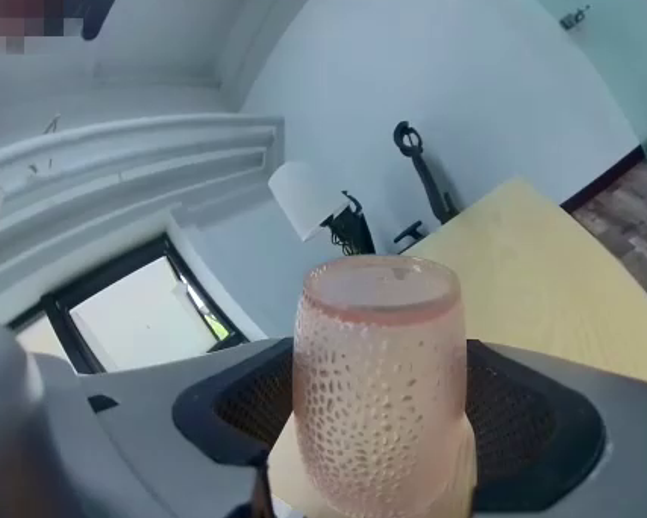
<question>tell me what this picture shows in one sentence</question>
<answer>a wrist camera view of a gripper with a translucent pink bumpy cup between its dark jaws, with a light wood table, a white-shaded lamp, a black stand-like object and a window in a pale room behind it.</answer>
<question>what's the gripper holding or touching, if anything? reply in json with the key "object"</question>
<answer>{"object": "pink textured cup"}</answer>
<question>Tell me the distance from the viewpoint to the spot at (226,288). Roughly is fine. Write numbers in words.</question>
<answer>Five feet</answer>
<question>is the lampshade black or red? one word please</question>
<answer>white</answer>
